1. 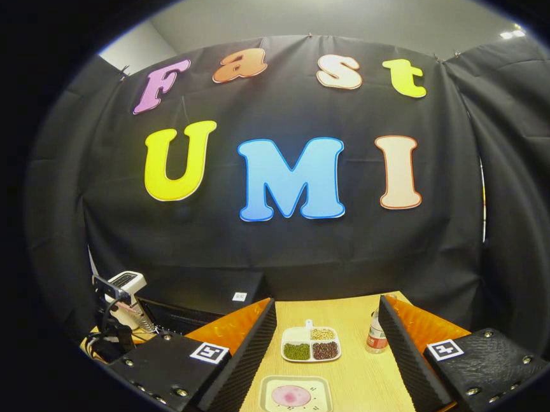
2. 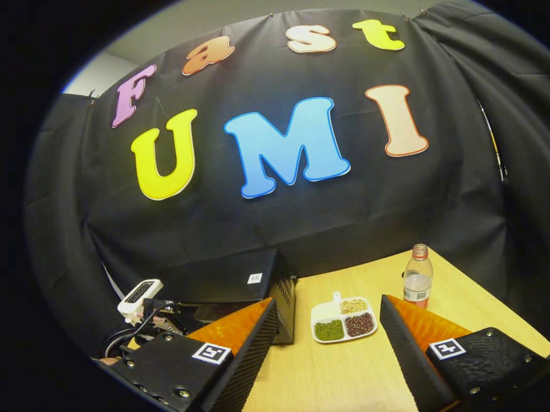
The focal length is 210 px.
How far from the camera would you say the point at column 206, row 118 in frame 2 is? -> Depth: 22.9 inches.
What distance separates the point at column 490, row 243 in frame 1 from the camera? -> Its depth is about 17.2 inches.
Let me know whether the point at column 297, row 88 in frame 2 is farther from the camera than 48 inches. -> no
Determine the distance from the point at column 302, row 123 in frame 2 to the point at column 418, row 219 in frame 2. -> About 20.2 inches.
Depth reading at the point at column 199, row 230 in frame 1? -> Looks like 26.1 inches.
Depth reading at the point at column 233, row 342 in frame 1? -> 3.3 inches or so.
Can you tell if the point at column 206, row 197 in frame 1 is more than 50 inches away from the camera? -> no
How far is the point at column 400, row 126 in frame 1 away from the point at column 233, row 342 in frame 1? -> Straight line: 31.0 inches.
